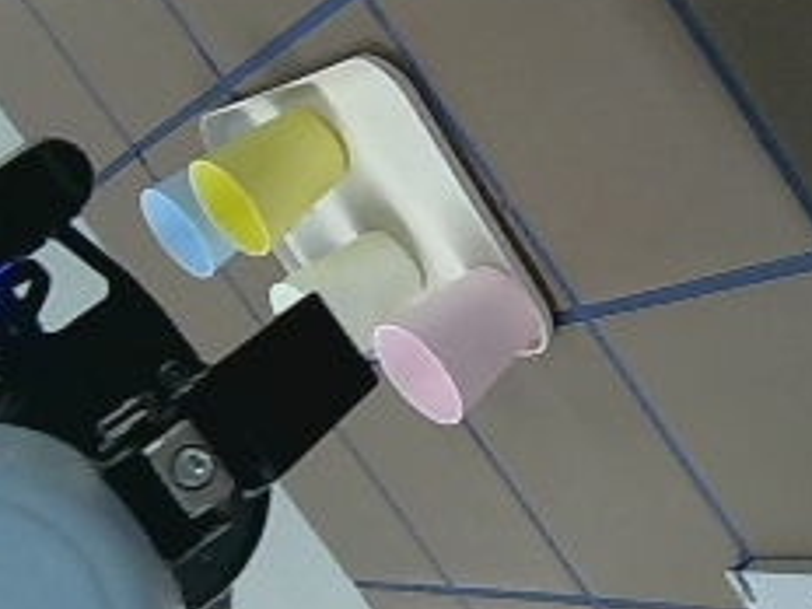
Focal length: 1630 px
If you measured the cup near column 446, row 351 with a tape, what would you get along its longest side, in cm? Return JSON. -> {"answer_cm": 10.1}
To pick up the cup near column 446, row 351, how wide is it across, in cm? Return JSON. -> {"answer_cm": 6.7}
